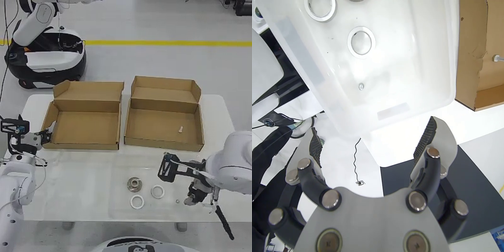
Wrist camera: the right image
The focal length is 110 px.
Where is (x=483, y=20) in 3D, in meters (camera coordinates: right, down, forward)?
(0.156, -0.154, 0.144)

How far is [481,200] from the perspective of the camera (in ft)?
2.143

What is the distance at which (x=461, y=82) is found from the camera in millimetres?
241

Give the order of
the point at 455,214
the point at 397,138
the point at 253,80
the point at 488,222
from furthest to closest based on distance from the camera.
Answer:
the point at 488,222 → the point at 397,138 → the point at 253,80 → the point at 455,214

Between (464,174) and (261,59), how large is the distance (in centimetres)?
114.1

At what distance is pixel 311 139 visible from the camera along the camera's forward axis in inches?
3.90

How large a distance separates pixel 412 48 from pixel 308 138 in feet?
0.768

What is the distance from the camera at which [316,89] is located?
0.155 meters

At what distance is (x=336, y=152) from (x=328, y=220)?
142.0cm

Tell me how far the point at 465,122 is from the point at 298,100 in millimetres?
783

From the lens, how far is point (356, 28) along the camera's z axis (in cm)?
18.5

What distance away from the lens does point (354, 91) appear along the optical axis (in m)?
0.251

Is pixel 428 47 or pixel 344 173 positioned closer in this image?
pixel 428 47

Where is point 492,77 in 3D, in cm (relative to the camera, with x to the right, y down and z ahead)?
(27.6, -11.5, 25.5)

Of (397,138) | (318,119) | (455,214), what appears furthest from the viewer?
(318,119)

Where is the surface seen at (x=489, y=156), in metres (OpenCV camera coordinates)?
(1.636, 0.459, 1.624)

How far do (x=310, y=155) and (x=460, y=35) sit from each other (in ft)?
1.007

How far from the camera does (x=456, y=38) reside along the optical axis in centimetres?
20.6

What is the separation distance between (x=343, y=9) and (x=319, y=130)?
44.47 inches

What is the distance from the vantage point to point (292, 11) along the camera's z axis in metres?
0.162

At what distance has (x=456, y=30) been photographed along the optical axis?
7.76 inches

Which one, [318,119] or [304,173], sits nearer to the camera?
[304,173]
